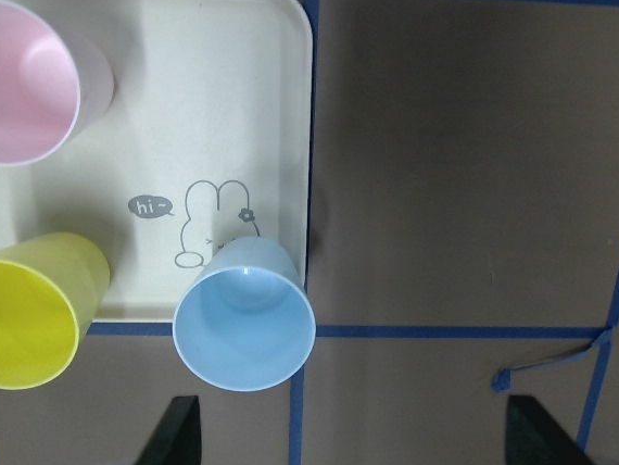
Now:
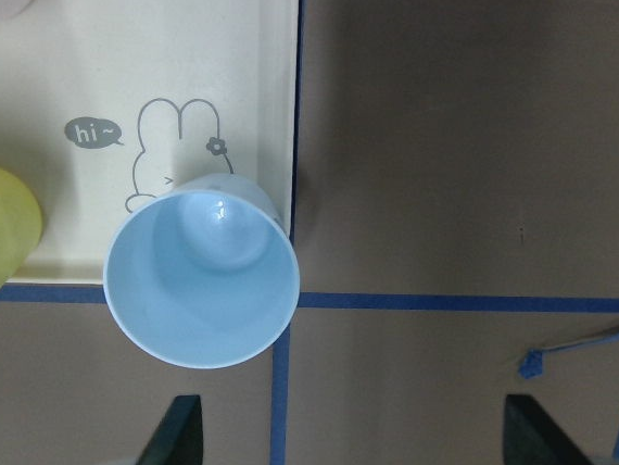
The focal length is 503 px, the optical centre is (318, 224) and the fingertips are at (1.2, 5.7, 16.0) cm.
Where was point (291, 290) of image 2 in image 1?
[308, 330]
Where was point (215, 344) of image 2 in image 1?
[251, 371]
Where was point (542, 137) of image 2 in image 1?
[506, 202]
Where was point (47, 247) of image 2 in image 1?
[112, 293]
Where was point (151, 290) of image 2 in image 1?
[203, 331]
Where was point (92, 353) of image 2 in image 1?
[147, 375]
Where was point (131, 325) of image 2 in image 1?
[191, 360]
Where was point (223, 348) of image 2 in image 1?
[257, 374]
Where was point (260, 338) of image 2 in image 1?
[285, 367]
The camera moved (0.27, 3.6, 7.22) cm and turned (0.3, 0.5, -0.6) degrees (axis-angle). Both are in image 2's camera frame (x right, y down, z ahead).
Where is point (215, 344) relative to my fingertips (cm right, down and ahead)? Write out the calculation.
In image 1: (251, 371)
Lens distortion: small
Corrected for the turn = (251, 371) rotated by (-0.3, -0.5, 0.6) degrees = (245, 373)
Shift in x = 245 - 215 = 30 px
Pixels from centre = 245 - 318 = -73 px
Depth = (focal length * move right - pixels from centre * move ahead) / shift = (503 * 0.27 - (-73) * 7.22) / 30 = (135.81 - (-527.06)) / 30 = 662.87 / 30 = 22.1 cm
Right of the camera = (x - centre x) * depth / focal length = (215 - 318) * 22.1 / 503 = -4.5 cm
Down from the camera = (y - centre y) * depth / focal length = (344 - 224) * 22.1 / 503 = 5.3 cm
From the fingertips = (right, down, depth) - fingertips = (-4.5, 5.3, 22.1) - (1.2, 5.7, 16.0) = (-5.7, -0.4, 6.1) cm
Is that point where the fingertips would close? no
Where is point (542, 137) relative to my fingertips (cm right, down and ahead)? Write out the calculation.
In image 1: (506, 202)
Lens distortion: small
Corrected for the turn = (506, 202) rotated by (-0.3, -0.5, 0.6) degrees = (501, 207)
Shift in y = 207 - 137 = 70 px
Pixels from centre = 207 - 224 = -17 px
Depth = (focal length * move down - pixels from centre * move ahead) / shift = (503 * 3.6 - (-17) * 7.22) / 70 = (1810.8 - (-122.74)) / 70 = 1933.54 / 70 = 27.6 cm
Right of the camera = (x - centre x) * depth / focal length = (542 - 318) * 27.6 / 503 = 12.3 cm
Down from the camera = (y - centre y) * depth / focal length = (137 - 224) * 27.6 / 503 = -4.8 cm
From the fingertips = (right, down, depth) - fingertips = (12.3, -4.8, 27.6) - (1.2, 5.7, 16.0) = (11.1, -10.5, 11.6) cm
Is that point where the fingertips would close? no
